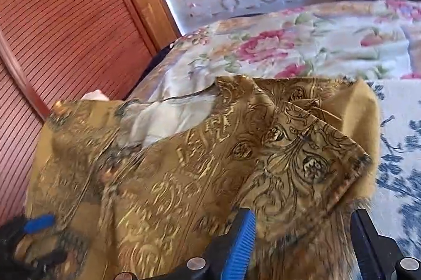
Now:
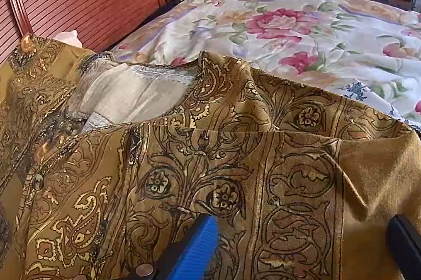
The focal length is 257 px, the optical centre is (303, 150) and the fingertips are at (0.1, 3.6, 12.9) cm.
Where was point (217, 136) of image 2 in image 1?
[243, 121]
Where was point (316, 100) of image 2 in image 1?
[298, 84]
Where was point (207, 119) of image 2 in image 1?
[234, 113]
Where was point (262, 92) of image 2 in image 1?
[264, 90]
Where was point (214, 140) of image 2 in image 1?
[242, 124]
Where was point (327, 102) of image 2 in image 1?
[305, 83]
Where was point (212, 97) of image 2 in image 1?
[232, 103]
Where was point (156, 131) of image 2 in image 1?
[202, 130]
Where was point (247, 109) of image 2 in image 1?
[258, 100]
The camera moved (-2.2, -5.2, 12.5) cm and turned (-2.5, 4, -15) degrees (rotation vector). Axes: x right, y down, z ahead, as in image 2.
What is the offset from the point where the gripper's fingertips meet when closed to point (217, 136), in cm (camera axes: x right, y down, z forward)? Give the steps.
Match in image 1: (243, 121)
Lens distortion: small
Corrected for the turn = (243, 121) rotated by (2.5, -4, 15) degrees = (235, 92)
Disparity in y = 92 - 136 = -44 px
Pixels from centre = 92 - 150 = -58 px
Depth = (focal length * move down - pixels from centre * move ahead) / disparity = (257 * (-5.2) - (-58) * 12.5) / (-44) = (-1336.4 - (-725)) / (-44) = -611.4 / (-44) = 13.9 cm
Right of the camera: about -4.9 cm
Down from the camera: about -0.8 cm
From the fingertips = (right, down, depth) - fingertips = (-4.9, -0.8, 13.9) - (0.1, 3.6, 12.9) = (-5.0, -4.4, 1.0) cm
Between the fingers? no
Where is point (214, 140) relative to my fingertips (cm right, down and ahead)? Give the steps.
Match in image 1: (242, 124)
Lens distortion: small
Corrected for the turn = (242, 124) rotated by (2.5, -4, 15) degrees = (233, 94)
Disparity in y = 94 - 140 = -46 px
Pixels from centre = 94 - 150 = -56 px
Depth = (focal length * move down - pixels from centre * move ahead) / disparity = (257 * (-5.2) - (-56) * 12.5) / (-46) = (-1336.4 - (-700)) / (-46) = -636.4 / (-46) = 13.8 cm
Right of the camera: about -5.1 cm
Down from the camera: about -0.5 cm
From the fingertips = (right, down, depth) - fingertips = (-5.1, -0.5, 13.8) - (0.1, 3.6, 12.9) = (-5.2, -4.1, 0.9) cm
Between the fingers? no
